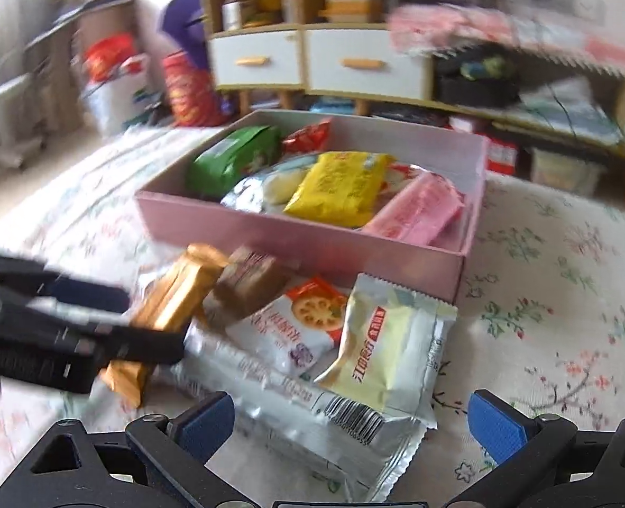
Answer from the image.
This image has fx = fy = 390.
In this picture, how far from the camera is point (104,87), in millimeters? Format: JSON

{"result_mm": 1556}

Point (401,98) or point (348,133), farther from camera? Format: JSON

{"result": "point (401,98)"}

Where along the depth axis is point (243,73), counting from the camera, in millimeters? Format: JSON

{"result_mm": 1266}

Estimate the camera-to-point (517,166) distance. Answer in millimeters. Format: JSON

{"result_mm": 1009}

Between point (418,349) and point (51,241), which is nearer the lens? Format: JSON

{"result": "point (418,349)"}

